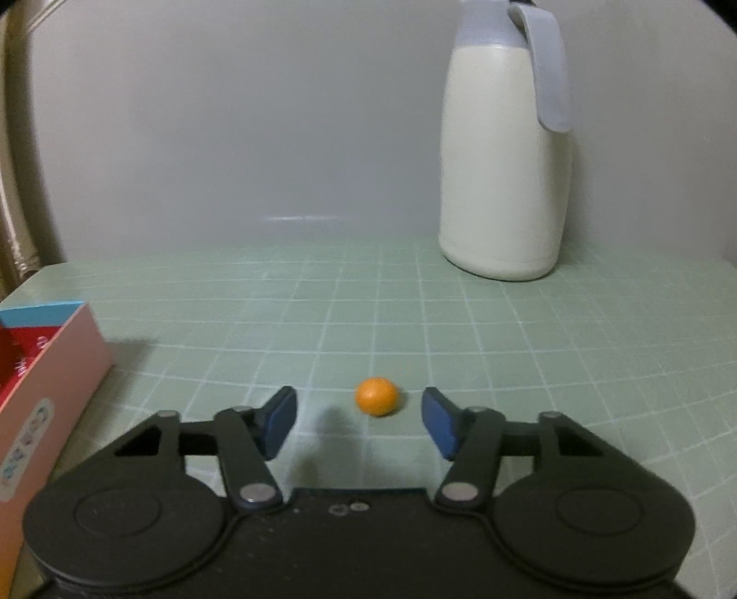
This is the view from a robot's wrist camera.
[request] If the image were wrongly displayed as its mirror image, which way would one look from the orange at [377, 396] to find the white thermos jug, left or right?
1. right
2. left
[reply] 2
[request] For an observer opposite the camera and looking at it, does the white thermos jug appear to the right of the orange at [377, 396]?
1. no
2. yes
[reply] 1
[request] Taking the top-left corner as the origin, which would have the maximum y pixel coordinate, the white thermos jug or the orange at [377, 396]?
1. the orange
2. the white thermos jug
[reply] 1
[request] After applying np.flipud to the image, which would appear higher, the orange at [377, 396] or the white thermos jug?
1. the white thermos jug
2. the orange
[reply] 2
